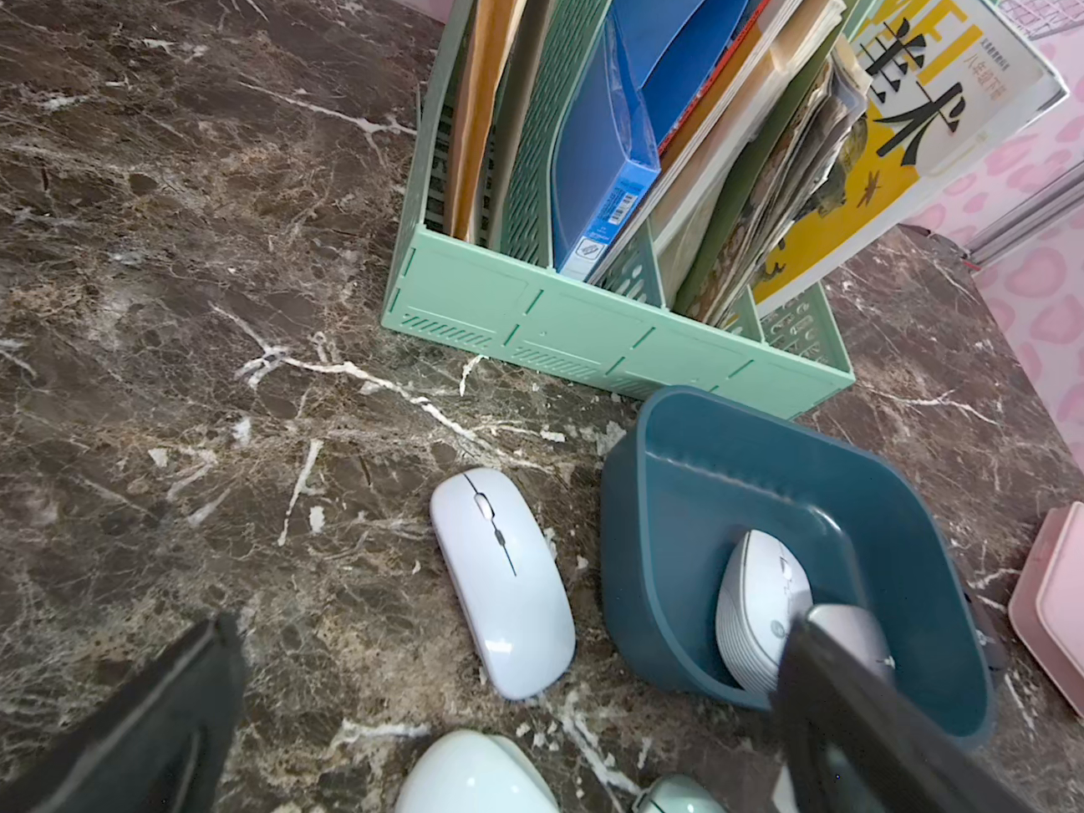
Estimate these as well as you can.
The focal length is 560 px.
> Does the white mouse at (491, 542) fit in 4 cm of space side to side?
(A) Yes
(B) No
(B)
